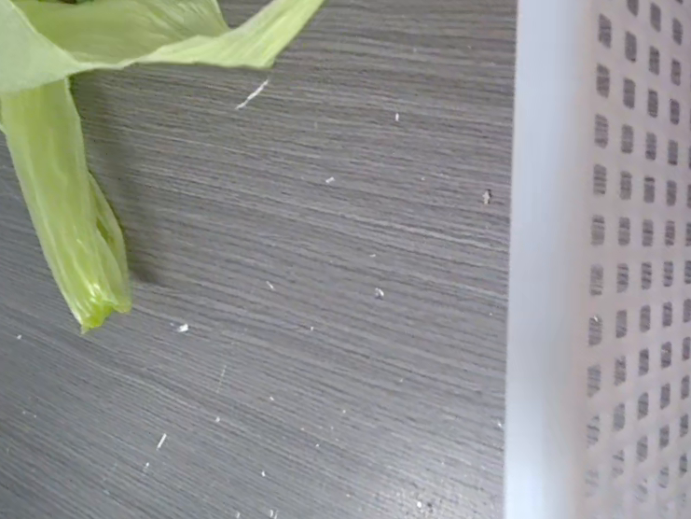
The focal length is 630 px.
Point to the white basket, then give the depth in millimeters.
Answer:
(645, 138), 144 millimeters

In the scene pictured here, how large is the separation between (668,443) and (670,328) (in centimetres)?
3.0

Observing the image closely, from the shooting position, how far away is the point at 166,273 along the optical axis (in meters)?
0.353

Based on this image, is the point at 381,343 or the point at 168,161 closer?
the point at 381,343

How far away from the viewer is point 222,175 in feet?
1.069

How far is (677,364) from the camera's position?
0.163m

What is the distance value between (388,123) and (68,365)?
9.64 inches

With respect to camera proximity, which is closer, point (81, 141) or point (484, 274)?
point (484, 274)

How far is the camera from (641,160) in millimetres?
142

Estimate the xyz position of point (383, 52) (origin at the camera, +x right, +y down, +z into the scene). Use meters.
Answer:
(0.017, -0.082, 0.264)

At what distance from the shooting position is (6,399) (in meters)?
0.441

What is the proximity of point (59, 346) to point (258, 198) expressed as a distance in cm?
17.1

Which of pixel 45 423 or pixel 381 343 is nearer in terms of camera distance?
pixel 381 343

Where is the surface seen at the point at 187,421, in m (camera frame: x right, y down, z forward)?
(-0.074, 0.075, 0.346)

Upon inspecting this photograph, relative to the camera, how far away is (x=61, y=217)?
0.363 m

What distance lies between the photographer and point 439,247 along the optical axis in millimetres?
251

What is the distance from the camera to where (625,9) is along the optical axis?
132mm
